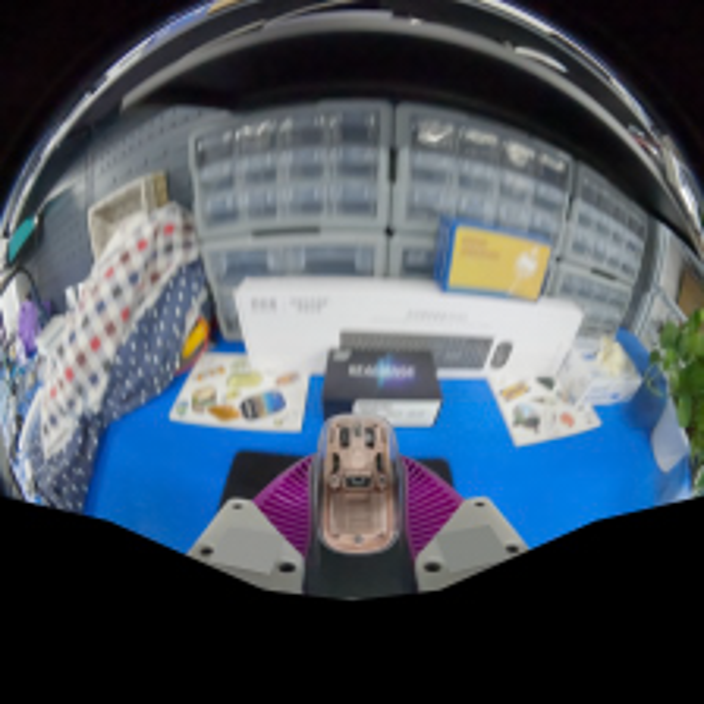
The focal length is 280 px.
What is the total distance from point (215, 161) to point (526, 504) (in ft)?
2.00

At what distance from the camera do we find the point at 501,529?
70 millimetres

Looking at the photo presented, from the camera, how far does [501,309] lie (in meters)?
0.33

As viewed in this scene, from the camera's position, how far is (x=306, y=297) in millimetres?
345

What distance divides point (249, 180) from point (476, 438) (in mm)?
465

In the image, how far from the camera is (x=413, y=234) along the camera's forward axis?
345 mm

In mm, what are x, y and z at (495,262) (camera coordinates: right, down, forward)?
(176, -109, 295)

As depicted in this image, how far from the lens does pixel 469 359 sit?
0.39m

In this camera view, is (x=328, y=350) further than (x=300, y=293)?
Yes

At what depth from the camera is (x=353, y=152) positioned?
0.28m

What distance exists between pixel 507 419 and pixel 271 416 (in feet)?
1.10

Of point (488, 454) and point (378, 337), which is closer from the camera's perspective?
point (488, 454)

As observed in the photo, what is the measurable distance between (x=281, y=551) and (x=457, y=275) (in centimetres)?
32.5

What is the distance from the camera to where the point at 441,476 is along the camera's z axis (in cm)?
28.6

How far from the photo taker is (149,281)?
1.195 ft

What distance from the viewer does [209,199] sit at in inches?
12.57

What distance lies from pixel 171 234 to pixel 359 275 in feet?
1.12

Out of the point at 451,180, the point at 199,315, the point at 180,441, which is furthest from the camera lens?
the point at 199,315

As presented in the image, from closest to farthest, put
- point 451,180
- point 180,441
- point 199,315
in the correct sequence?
point 451,180 → point 180,441 → point 199,315

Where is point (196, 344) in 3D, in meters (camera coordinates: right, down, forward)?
(-0.277, -0.012, 0.432)

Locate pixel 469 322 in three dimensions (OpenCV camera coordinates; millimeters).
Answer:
(159, -39, 350)

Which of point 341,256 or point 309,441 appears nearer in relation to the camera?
point 309,441

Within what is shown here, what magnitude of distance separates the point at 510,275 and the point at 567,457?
27.3 cm
